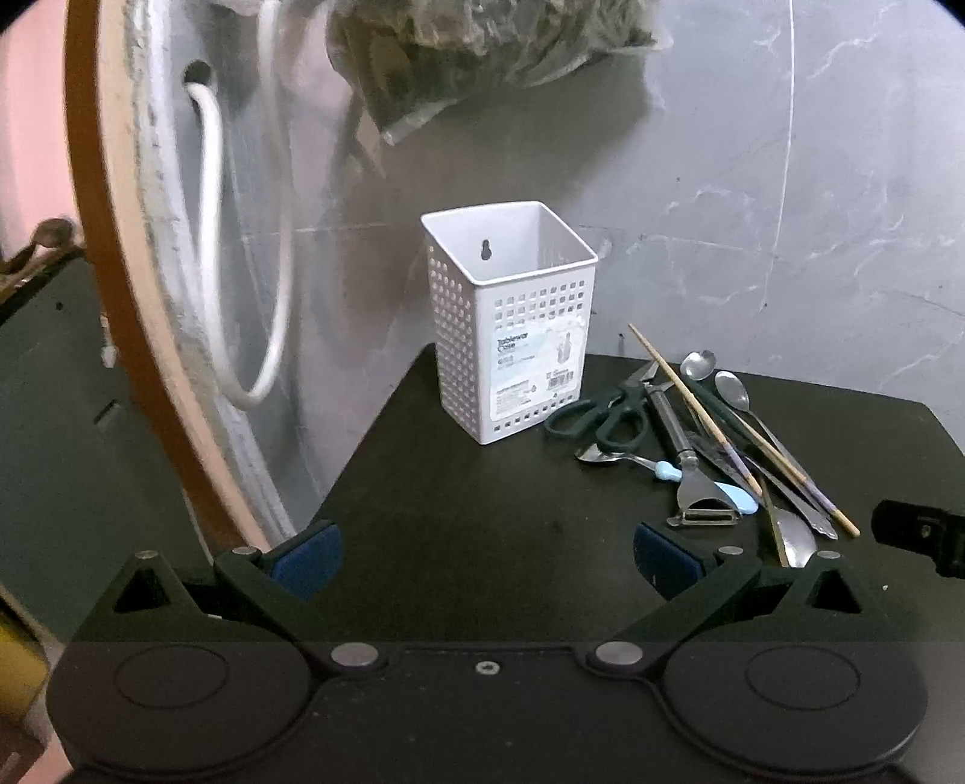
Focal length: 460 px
[request] How far does the white perforated utensil holder at pixel (487, 306) sit from the spoon at pixel (698, 366) (inches)?
[reply] I get 10.5 inches.
[request] Is the white perforated utensil holder at pixel (487, 306)'s width under 2 inches?
[reply] No.
[request] What's the end-to-end length of the white perforated utensil holder at pixel (487, 306) (inches)?
[reply] 7.4 inches.
[request] Estimate, in the real 3D scene, the distance from the black scissors at pixel (618, 406) to the white hose at pixel (212, 148). I need it in inches.
[reply] The distance is about 16.5 inches.
[request] What depth would a depth sensor at the camera report for the white perforated utensil holder at pixel (487, 306) (inches)?
[reply] About 11.8 inches from the camera.
